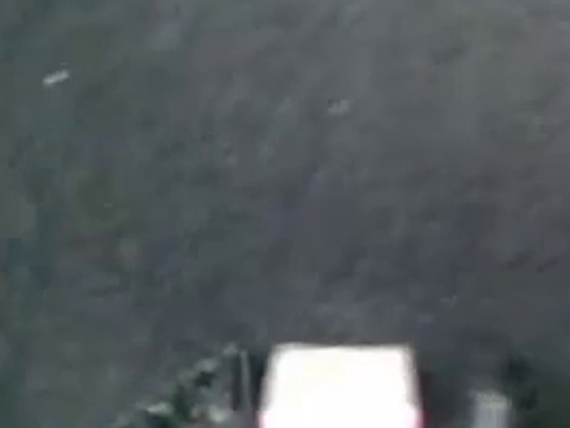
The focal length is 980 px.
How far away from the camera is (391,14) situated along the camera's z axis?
110 mm

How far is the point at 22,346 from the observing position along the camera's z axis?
0.425 ft

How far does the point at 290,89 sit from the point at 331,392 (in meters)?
0.036

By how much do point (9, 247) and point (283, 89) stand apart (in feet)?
0.133

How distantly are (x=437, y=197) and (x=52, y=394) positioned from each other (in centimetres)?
5.8

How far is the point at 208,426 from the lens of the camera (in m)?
0.114

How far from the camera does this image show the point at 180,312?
12.6 centimetres

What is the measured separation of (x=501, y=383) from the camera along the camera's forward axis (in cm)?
12.4

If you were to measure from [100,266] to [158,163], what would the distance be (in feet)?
0.053

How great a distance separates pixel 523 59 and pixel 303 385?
0.152 feet

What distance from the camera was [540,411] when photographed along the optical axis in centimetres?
11.2

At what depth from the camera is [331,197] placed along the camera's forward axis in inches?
4.67

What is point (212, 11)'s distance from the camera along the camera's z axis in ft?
0.367

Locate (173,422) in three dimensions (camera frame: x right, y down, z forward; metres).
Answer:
(-0.013, 0.024, 0.114)

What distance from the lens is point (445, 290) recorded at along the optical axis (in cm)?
12.2

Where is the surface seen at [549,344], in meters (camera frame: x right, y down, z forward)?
(0.034, 0.017, 0.123)

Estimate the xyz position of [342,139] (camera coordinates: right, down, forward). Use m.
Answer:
(0.007, -0.009, 0.116)

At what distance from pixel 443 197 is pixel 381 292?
1.5cm
